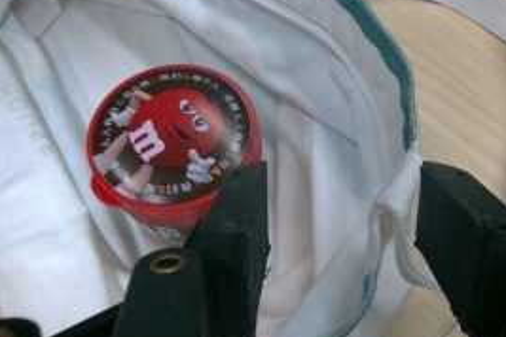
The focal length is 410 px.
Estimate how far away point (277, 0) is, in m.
0.19
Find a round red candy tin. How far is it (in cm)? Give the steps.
Pixel: (173, 129)
Endpoints: (110, 205), (228, 78)
Span in pixels = √((228 − 110)² + (205 − 78)²) = 173 px
True span ≈ 6.6 cm
Depth = focal length × true span ÷ span in pixels = 410 × 6.6 ÷ 173 = 15.6 cm
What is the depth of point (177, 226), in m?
0.16
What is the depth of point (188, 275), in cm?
6.4
